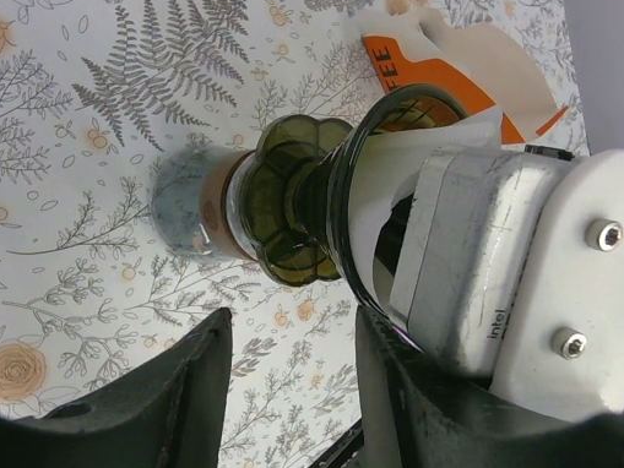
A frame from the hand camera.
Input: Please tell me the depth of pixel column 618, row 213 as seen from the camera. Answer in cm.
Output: 8.2 cm
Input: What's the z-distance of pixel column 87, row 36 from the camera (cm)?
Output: 31.9 cm
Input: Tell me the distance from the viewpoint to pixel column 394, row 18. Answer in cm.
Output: 46.5 cm
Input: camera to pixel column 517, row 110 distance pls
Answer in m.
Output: 0.408 m
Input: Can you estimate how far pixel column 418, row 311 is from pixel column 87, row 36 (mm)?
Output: 317 mm
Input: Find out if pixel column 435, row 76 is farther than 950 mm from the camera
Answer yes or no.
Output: no
